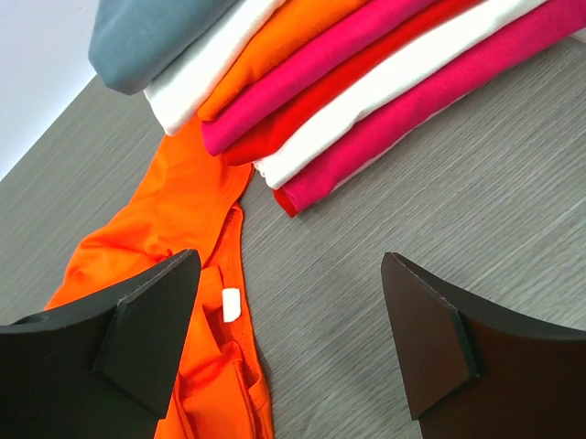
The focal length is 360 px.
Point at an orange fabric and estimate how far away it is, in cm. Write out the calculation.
Position in the image: (299, 20)
Edge pixels: (260, 29), (283, 60)
Span in the image = sqrt((283 - 260)**2 + (60 - 29)**2) = 39 px
True span ~ 2.0 cm
Distance from the camera = focal length * true span / span in the image = 360 * 2.0 / 39 = 18.5 cm
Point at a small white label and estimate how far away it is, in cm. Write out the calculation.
Position in the image: (231, 294)
Edge pixels: (230, 288), (232, 321)
Span in the image = sqrt((232 - 230)**2 + (321 - 288)**2) = 33 px
True span ~ 2.6 cm
Distance from the camera = focal length * true span / span in the image = 360 * 2.6 / 33 = 28.4 cm
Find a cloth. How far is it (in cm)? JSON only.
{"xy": [176, 93], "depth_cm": 21.7}
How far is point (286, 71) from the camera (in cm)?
20.4
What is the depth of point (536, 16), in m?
0.21
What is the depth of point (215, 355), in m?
0.26
